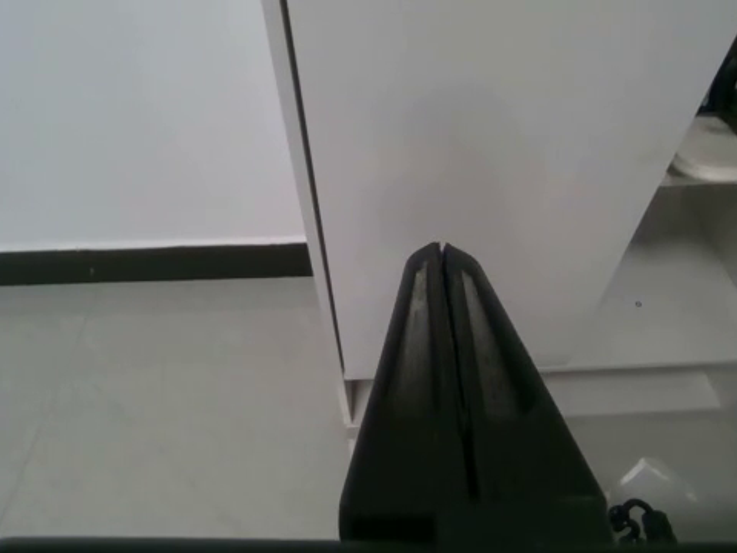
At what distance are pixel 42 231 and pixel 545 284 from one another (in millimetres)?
638

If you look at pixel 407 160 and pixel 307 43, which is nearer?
pixel 307 43

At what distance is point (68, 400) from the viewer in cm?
64.3

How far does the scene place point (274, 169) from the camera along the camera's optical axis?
1.989 ft

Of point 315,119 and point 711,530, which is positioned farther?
point 711,530

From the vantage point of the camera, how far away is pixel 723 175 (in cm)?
36.1

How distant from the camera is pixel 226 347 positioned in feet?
2.213

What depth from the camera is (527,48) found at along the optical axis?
0.249 m

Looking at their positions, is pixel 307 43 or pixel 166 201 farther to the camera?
pixel 166 201

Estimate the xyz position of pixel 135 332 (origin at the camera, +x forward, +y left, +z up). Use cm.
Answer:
(69.2, 31.2, -7.6)

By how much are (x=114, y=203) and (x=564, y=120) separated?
564 millimetres

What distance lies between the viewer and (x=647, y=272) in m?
0.544

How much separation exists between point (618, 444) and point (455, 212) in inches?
16.90

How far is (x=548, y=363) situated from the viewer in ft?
1.603

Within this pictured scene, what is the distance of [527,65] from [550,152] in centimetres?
6.0

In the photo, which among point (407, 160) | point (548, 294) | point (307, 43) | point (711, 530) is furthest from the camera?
point (711, 530)

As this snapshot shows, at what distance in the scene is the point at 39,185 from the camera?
62.6cm

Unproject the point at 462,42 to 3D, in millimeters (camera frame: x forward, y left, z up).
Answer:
(246, -47, 116)

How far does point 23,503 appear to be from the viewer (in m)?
0.575

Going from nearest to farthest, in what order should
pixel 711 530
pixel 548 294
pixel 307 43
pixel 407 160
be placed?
pixel 307 43
pixel 407 160
pixel 548 294
pixel 711 530

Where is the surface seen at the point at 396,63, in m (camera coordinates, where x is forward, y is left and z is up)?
(0.255, -0.014, 0.108)

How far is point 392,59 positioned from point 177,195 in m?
0.456

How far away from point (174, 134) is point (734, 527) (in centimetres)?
76.7
